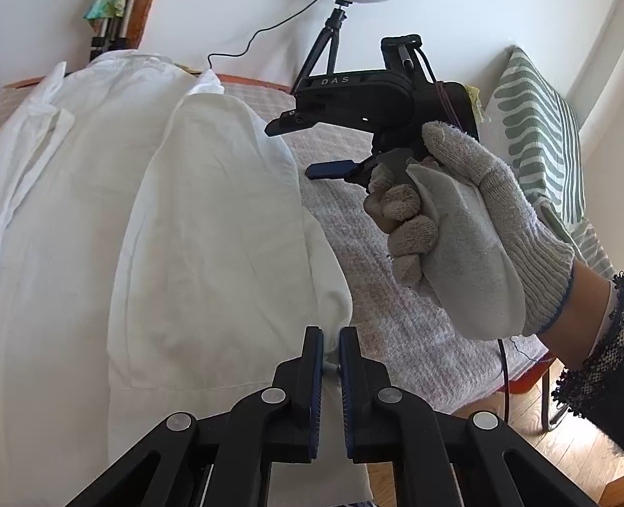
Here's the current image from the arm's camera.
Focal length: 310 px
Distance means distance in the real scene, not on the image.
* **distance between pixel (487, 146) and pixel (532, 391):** 74.7 centimetres
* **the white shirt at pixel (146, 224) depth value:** 17.7 centimetres
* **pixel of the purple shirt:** not in frame
